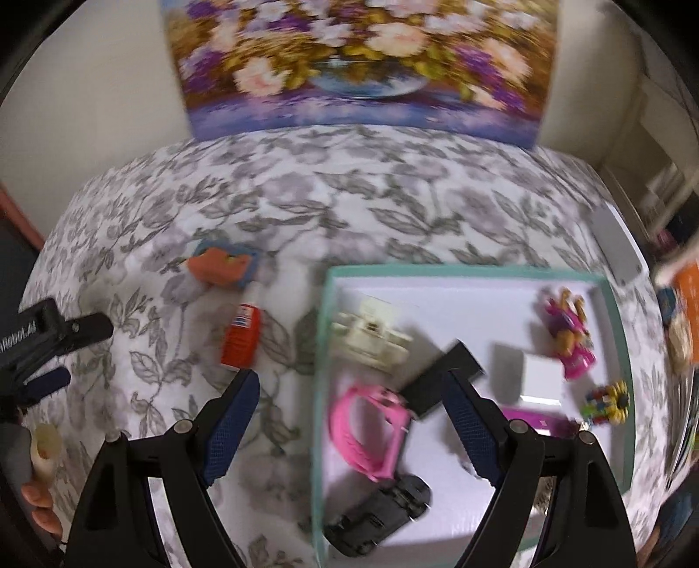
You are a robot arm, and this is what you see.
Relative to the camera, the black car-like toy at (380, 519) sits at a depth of 0.126m.
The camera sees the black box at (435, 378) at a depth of 0.151m.
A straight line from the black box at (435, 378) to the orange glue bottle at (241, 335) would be 0.143m long.
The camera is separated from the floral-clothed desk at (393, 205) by 0.264m.
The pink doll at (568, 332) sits 0.163m from the camera.
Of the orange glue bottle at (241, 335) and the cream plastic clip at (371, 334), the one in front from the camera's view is the cream plastic clip.
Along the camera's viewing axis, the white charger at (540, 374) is 0.155m out.
